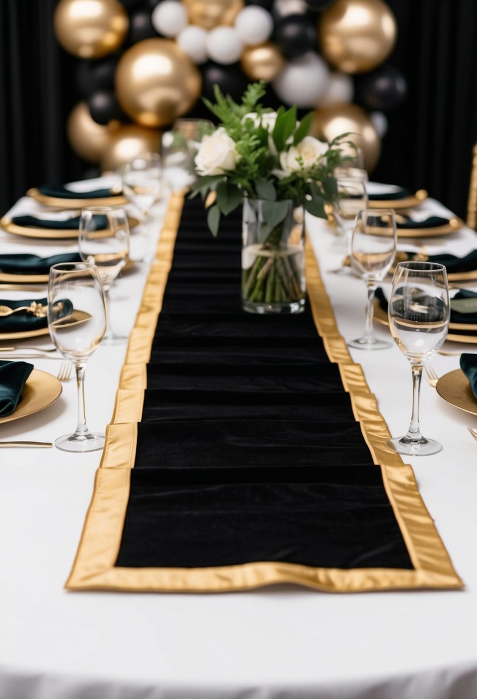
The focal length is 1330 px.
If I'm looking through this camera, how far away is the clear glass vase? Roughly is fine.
about 2.4 m

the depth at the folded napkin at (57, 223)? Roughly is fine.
about 2.9 m

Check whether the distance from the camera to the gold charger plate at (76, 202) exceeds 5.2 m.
no

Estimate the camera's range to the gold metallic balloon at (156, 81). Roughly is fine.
about 4.9 m

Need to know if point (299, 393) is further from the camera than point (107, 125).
no

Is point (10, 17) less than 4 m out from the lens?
no

